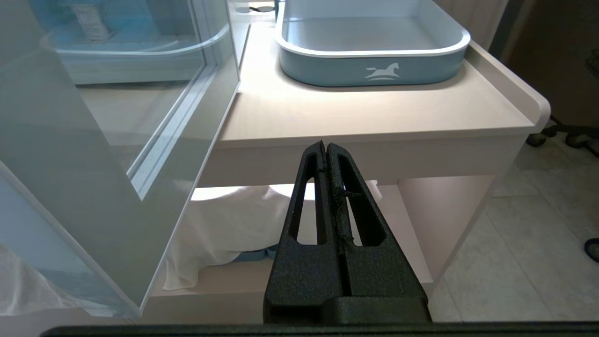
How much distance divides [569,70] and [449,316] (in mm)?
1613

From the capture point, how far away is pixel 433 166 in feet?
1.58

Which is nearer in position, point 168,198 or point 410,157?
point 168,198

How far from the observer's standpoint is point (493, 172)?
1.650 feet

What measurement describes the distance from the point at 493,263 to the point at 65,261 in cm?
145.1

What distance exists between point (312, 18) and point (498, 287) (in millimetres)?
1191

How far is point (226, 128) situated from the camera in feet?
1.44

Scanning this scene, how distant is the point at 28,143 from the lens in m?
0.14

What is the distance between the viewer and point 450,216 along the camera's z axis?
0.67 meters

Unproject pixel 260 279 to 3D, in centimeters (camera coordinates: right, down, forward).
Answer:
(-10.4, 28.5, 78.8)

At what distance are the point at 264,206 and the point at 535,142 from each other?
1.75 meters

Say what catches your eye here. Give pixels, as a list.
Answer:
- empty grey-blue tray (374, 51)

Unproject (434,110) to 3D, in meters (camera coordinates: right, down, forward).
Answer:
(0.204, -0.091, 0.460)

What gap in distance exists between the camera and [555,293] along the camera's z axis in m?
1.16

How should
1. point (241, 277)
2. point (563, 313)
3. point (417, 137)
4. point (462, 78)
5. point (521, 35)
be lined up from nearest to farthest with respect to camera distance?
point (417, 137)
point (462, 78)
point (241, 277)
point (563, 313)
point (521, 35)

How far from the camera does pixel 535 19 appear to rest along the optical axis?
6.216 feet

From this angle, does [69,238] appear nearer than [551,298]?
Yes

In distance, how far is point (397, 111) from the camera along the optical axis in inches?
18.13
